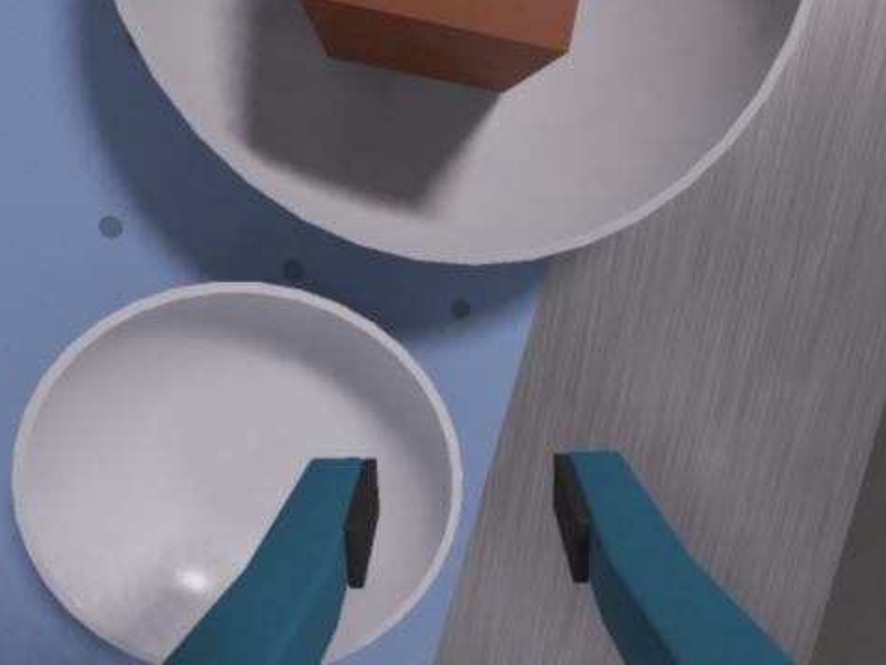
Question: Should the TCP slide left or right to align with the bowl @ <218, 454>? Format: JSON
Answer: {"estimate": "left"}

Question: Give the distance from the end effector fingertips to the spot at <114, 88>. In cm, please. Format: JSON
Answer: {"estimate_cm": 16.5}

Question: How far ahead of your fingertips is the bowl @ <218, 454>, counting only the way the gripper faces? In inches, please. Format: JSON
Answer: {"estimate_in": 3.9}

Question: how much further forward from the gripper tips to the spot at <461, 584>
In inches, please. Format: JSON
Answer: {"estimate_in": 4.4}

